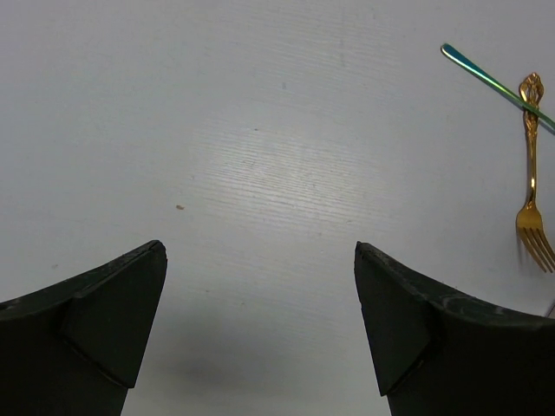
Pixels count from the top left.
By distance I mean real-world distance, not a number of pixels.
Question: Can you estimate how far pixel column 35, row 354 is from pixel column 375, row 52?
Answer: Just about 36.2 centimeters.

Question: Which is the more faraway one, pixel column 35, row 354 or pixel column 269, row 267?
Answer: Pixel column 269, row 267 lies farther out.

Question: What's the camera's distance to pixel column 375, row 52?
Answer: 33.8 centimeters or so.

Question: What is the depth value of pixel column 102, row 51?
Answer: 32.0 centimeters, roughly.

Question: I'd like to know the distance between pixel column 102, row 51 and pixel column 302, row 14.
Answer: Roughly 19.7 centimeters in a straight line.

